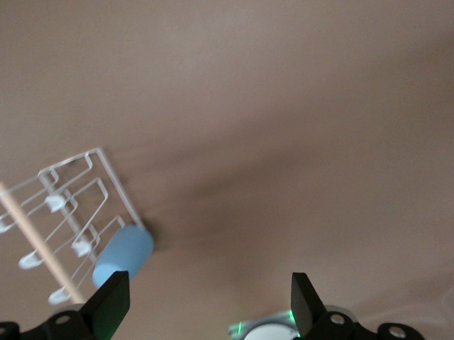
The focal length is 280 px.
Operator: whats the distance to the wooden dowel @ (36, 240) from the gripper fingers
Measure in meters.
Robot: 0.353 m
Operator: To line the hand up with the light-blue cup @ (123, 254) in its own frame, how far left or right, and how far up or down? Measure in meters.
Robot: left: 0.172 m / down: 0.106 m
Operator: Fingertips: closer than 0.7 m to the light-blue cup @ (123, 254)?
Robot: yes
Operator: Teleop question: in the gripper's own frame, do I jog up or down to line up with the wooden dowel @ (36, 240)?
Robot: down
